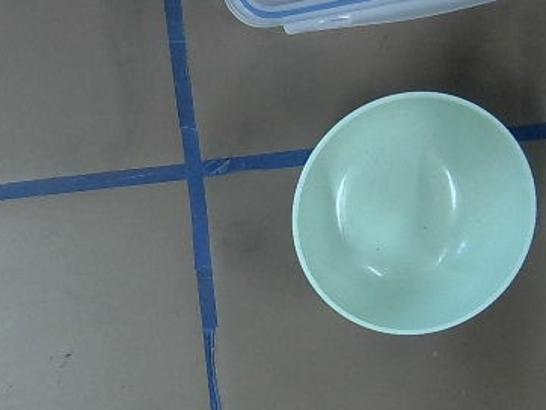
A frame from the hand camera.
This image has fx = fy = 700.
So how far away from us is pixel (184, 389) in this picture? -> 45.5 centimeters
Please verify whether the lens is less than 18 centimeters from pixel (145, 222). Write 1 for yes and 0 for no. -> 0
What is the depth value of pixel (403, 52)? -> 44.2 centimeters
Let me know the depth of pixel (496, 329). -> 47.0 centimeters
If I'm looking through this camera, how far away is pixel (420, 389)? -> 47.0 centimeters
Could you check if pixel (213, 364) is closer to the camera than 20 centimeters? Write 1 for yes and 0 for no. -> 0
